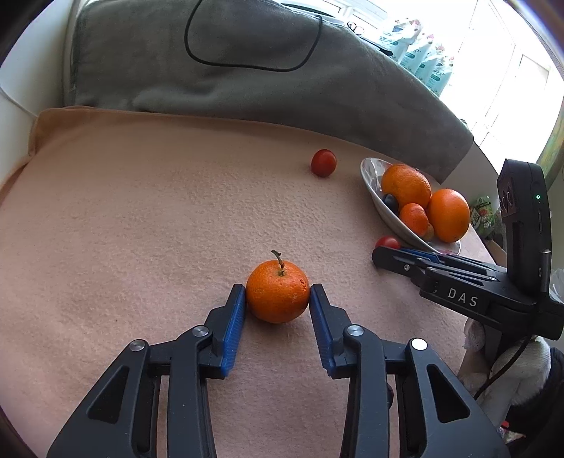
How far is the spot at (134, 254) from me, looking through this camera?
11.7 centimeters
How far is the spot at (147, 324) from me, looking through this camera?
9.4 centimeters
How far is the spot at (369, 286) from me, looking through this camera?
16.2 centimeters
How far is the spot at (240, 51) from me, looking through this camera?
18.5 centimeters
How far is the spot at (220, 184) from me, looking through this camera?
18.5 centimeters
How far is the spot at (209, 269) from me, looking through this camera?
13.1 centimeters
